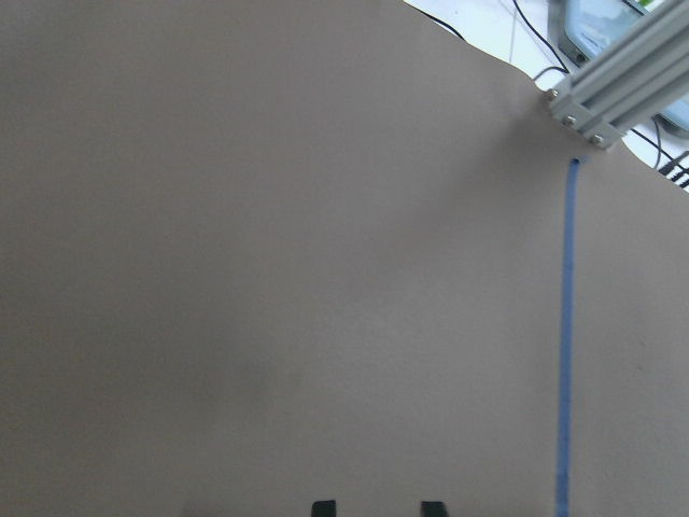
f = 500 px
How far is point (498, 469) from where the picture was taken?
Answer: 27.2 cm
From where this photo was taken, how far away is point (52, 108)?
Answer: 23.6 cm
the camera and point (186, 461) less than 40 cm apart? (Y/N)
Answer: Y
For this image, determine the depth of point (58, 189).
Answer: 22.3 cm
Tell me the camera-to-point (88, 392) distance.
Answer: 19.8 cm
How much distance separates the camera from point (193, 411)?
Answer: 21.3 cm
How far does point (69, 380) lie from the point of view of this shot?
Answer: 19.7 cm
